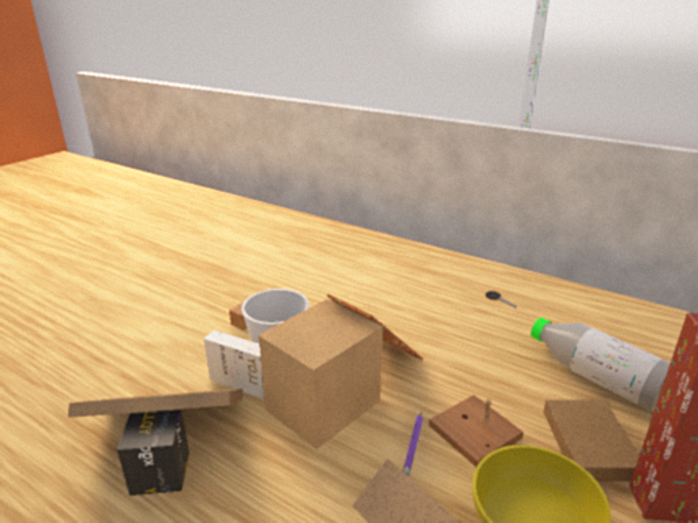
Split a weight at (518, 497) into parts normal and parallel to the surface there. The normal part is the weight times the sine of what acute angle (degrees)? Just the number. 90
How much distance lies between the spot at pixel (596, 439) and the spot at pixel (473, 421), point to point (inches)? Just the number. 5
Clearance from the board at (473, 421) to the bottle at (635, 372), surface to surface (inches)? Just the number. 5
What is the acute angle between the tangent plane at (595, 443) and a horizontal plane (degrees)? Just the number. 0
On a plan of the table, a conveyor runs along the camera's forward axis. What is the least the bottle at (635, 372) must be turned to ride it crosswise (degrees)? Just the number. 50
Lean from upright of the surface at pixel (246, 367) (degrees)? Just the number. 0
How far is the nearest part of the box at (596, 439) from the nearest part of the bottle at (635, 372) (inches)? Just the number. 1
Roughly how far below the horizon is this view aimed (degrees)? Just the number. 27
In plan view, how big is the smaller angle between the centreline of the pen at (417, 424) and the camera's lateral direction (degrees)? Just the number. 74
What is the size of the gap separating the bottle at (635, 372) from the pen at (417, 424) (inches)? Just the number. 8
